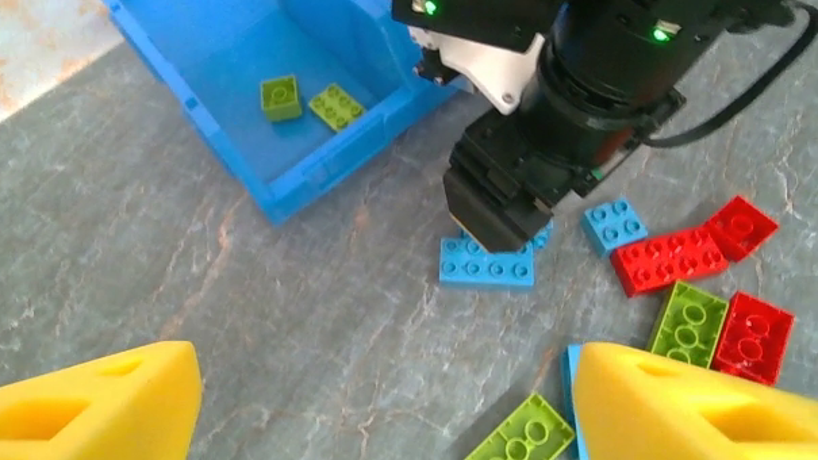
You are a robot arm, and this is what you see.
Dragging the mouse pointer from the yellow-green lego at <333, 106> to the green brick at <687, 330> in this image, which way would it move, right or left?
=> Right.
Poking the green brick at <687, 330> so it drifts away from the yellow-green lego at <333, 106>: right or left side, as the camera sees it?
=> Left.
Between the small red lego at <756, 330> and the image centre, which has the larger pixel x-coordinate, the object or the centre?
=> The object.
